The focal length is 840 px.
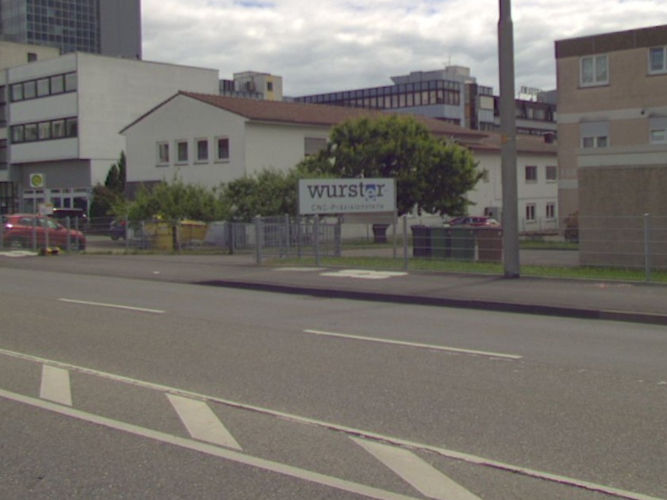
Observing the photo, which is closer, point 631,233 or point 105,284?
point 105,284

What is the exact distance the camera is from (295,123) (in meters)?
47.4

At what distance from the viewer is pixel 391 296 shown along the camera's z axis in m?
13.6

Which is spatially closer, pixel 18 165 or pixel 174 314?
pixel 174 314

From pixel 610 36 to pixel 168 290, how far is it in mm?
26874

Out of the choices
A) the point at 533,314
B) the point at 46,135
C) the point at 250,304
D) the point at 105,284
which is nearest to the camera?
the point at 533,314

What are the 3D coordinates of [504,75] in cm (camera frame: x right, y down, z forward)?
(304, -302, 1479)

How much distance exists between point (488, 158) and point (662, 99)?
1052 inches

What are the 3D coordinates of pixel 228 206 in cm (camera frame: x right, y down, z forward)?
(-462, -185, 3701)

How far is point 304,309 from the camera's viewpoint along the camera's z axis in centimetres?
1323

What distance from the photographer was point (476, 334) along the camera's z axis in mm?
10028

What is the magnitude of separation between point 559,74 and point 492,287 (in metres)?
26.6

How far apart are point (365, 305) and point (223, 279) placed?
17.5ft

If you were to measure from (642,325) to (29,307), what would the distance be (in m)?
9.38

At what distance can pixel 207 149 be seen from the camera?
5048cm

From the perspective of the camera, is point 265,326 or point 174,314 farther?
point 174,314

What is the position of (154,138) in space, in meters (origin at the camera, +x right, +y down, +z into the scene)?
(-10.66, -6.47, 49.78)

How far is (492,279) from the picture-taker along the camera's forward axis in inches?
606

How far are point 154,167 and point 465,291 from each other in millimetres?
38798

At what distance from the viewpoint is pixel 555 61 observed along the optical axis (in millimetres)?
37900

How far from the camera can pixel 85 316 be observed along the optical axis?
40.3ft

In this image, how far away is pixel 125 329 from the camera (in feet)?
35.2

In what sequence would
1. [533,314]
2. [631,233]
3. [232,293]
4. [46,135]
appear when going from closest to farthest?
[533,314] → [232,293] → [631,233] → [46,135]
